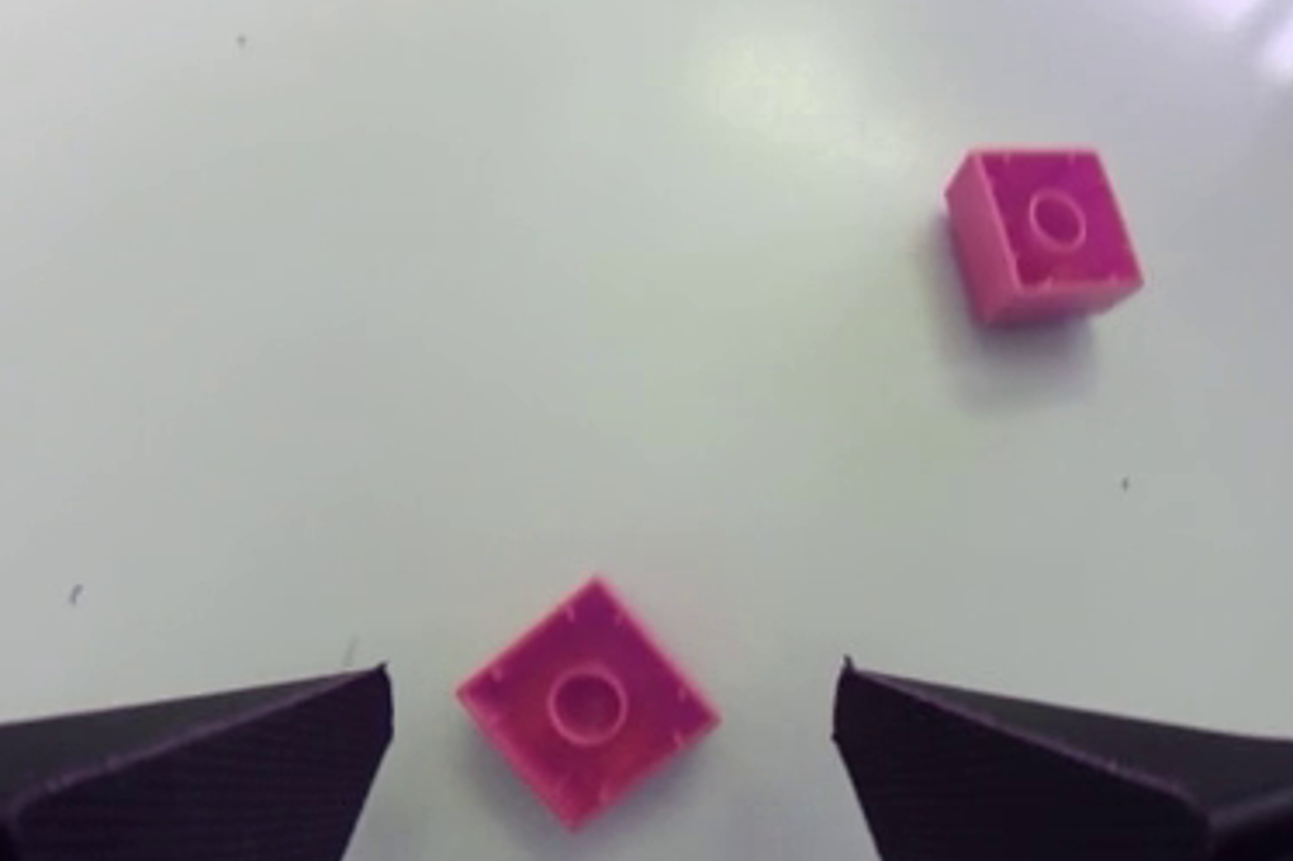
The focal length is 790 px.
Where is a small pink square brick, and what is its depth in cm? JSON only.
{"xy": [585, 703], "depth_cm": 12.5}
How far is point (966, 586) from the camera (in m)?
0.141
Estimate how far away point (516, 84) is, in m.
0.165
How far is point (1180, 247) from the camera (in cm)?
14.6
